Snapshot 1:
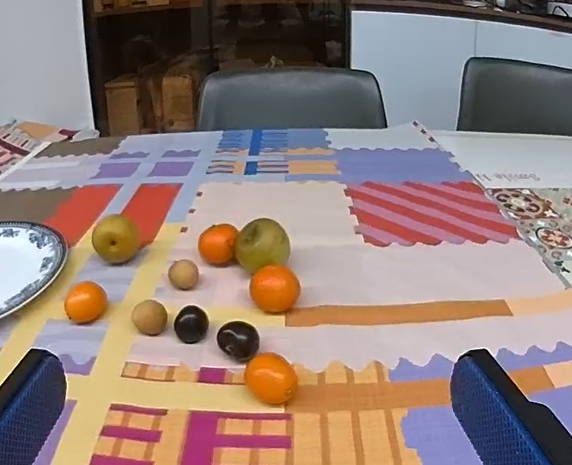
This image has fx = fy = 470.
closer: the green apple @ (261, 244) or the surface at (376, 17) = the green apple @ (261, 244)
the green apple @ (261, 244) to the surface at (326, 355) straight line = 11.8 centimeters
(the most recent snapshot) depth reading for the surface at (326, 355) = 33.5 centimeters
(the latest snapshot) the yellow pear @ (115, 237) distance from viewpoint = 42.4 centimeters
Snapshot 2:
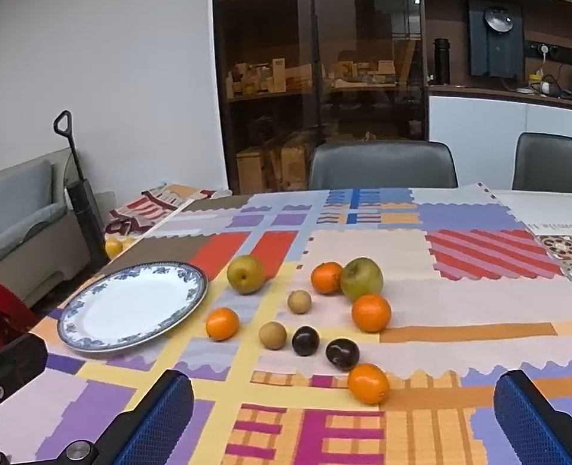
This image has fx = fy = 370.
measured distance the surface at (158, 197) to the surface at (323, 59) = 104.4 centimeters
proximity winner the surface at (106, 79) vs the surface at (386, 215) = the surface at (386, 215)
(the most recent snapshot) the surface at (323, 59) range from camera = 140.7 centimeters
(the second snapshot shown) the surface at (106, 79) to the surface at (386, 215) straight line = 194.1 centimeters
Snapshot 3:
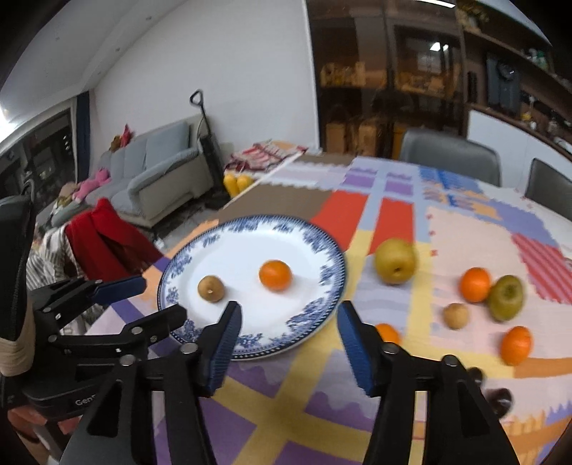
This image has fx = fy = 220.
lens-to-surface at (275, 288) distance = 22.0 centimeters
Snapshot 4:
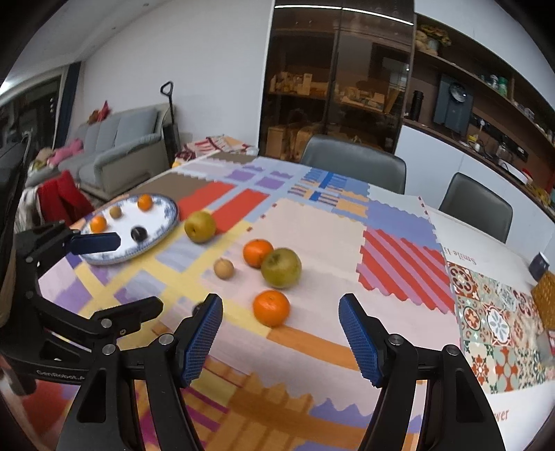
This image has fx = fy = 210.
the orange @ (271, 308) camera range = 21.0 centimeters
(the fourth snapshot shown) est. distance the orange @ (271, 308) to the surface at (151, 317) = 12.1 centimeters
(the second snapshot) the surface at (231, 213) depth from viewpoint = 79.7 centimeters
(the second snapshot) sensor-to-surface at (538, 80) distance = 130.5 centimeters
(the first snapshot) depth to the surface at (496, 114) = 99.8 centimeters
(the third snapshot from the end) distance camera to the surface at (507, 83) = 141.6 centimeters
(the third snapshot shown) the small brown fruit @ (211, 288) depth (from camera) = 21.3 centimeters
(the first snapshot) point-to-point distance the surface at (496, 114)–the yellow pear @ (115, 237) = 91.6 centimeters
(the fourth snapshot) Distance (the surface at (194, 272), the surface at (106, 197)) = 198.3 centimeters
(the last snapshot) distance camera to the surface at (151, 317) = 12.1 centimeters
